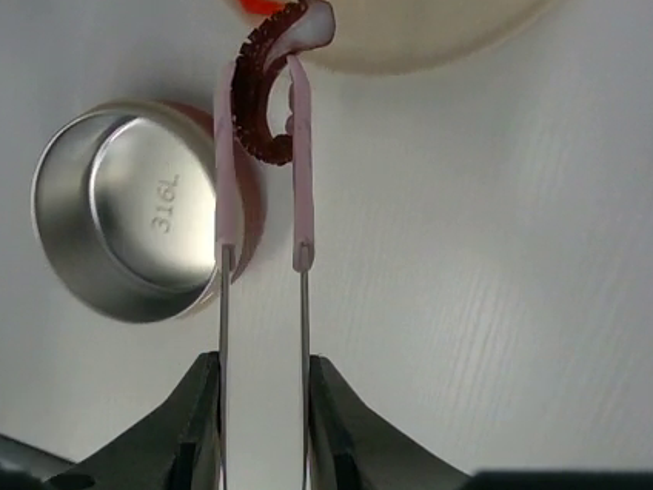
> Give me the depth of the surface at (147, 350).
14.7 inches
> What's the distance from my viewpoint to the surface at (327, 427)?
3.8 inches
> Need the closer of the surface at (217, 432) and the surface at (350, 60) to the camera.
The surface at (217, 432)
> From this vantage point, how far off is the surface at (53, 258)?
12.2 inches
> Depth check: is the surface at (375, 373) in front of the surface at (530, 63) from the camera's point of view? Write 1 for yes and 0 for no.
0
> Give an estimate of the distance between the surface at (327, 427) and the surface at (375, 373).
9.7 inches
